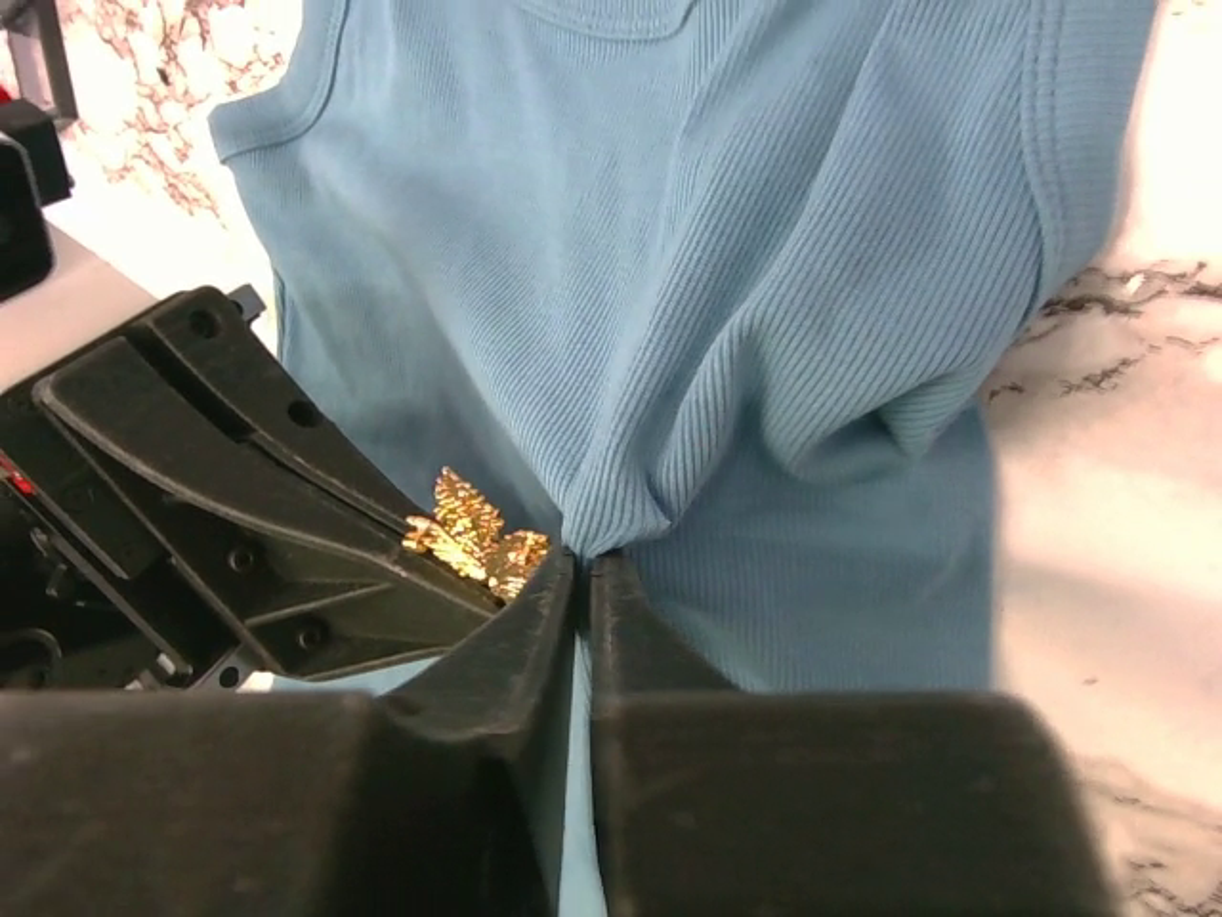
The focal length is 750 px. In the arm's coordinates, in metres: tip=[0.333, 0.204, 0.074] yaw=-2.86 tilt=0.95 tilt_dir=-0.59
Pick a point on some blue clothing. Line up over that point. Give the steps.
Blue clothing: at (680, 268)
Where the gripper would land: (730, 509)
Error right in the image ≈ 0.014 m (measured parallel to the ground, though from here the point appears left of the landing spot)
Error up in the image ≈ 0.056 m
Image right, in the arm's axes = (cos(yaw), sin(yaw)) = (cos(-2.86), sin(-2.86)) = (-0.961, -0.278)
Image up, in the arm's axes = (-sin(yaw), cos(yaw)) = (0.278, -0.961)
Move = error right · image right + error up · image up = 0.014 · (-0.961, -0.278) + 0.056 · (0.278, -0.961) = (0.002, -0.058) m
Target = tip + move = (0.333, 0.204) + (0.002, -0.058) = (0.335, 0.146) m
Distance to move = √(0.002² + (-0.058)²) = 0.058 m
Lined up before the move (within 0.02 m)? 0.058 ≥ 0.02, so no
